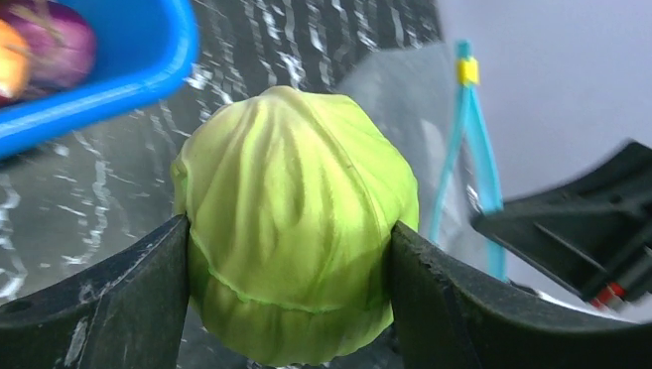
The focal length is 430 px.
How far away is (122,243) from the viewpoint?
1.077 feet

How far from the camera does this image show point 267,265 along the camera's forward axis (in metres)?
0.120

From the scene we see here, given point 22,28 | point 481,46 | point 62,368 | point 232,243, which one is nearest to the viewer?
point 62,368

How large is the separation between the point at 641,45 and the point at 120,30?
0.710 metres

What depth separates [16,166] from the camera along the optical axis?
0.901 ft

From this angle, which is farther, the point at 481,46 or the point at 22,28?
the point at 481,46

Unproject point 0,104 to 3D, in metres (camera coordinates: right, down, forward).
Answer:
(-0.152, -0.037, 0.187)

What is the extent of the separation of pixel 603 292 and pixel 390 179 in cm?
22.3

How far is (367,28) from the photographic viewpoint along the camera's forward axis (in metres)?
0.592

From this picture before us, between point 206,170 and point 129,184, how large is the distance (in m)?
0.240

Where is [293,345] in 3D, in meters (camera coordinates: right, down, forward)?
(-0.010, 0.047, 0.128)

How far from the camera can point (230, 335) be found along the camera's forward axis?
5.05 inches

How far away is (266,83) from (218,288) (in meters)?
0.353

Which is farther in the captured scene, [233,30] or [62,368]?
[233,30]

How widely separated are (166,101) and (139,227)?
0.110m

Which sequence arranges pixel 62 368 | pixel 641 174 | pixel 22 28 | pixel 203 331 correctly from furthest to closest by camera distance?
1. pixel 203 331
2. pixel 641 174
3. pixel 22 28
4. pixel 62 368

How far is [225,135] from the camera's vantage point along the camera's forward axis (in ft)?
0.432

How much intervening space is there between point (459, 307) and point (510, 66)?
77.4cm

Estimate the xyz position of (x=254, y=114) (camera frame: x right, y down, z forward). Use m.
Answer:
(-0.023, -0.022, 0.135)

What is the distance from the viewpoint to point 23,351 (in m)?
0.052

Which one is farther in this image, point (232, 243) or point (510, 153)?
point (510, 153)

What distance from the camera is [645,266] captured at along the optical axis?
27.5cm

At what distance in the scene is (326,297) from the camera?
0.123 m
